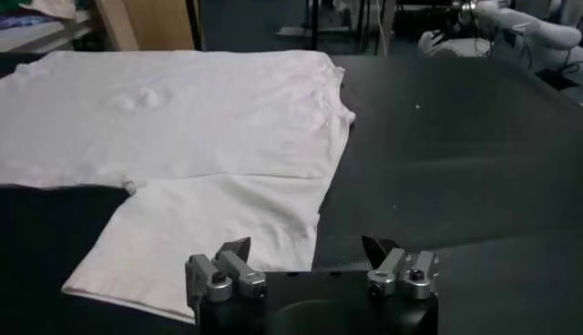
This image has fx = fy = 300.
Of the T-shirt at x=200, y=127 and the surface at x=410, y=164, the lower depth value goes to the surface at x=410, y=164.
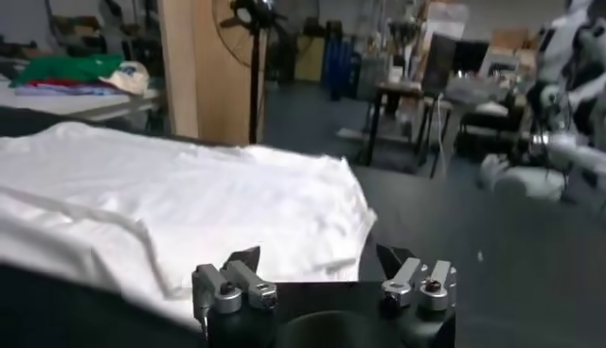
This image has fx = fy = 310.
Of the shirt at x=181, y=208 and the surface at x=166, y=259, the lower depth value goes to the surface at x=166, y=259.
